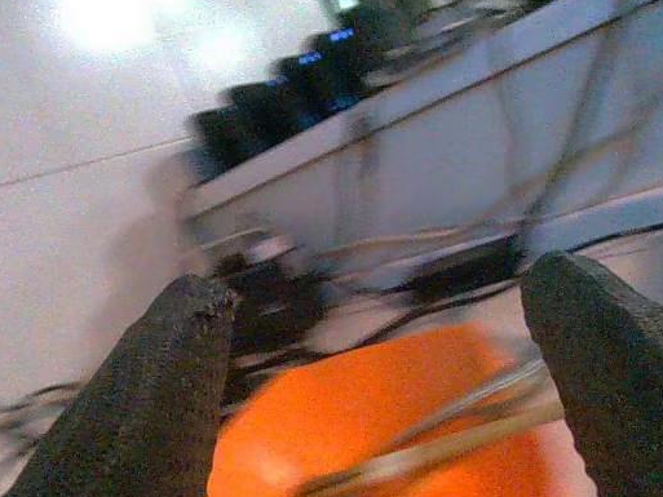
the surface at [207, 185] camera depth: 76.2 cm
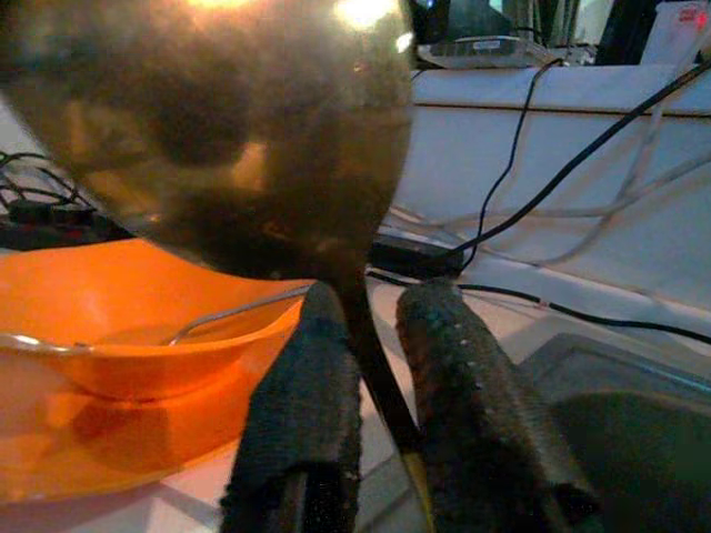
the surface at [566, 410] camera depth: 30.5 cm
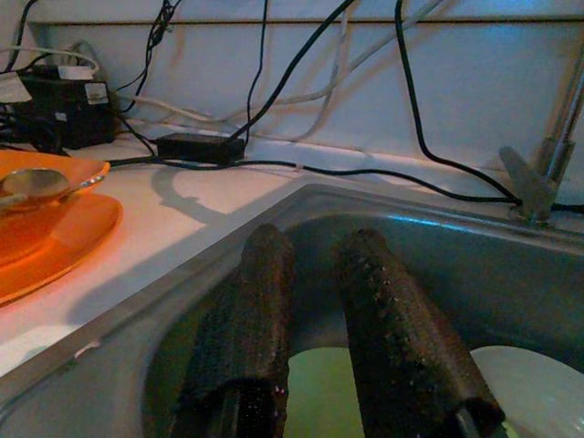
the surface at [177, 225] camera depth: 35.8 cm
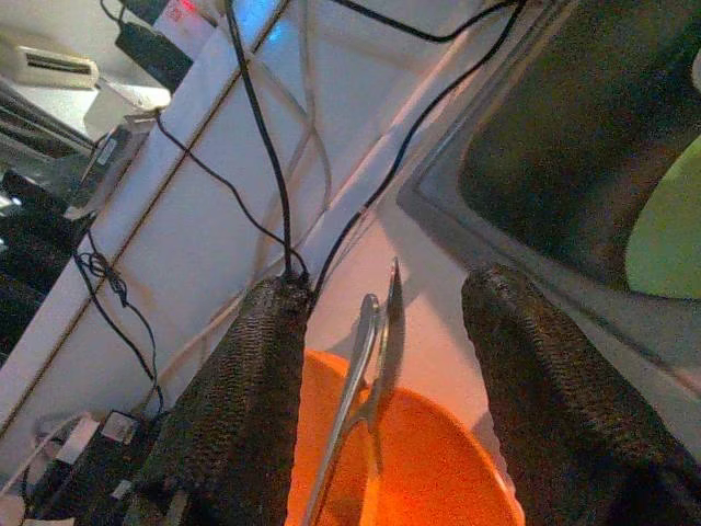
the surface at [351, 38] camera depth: 43.1 cm
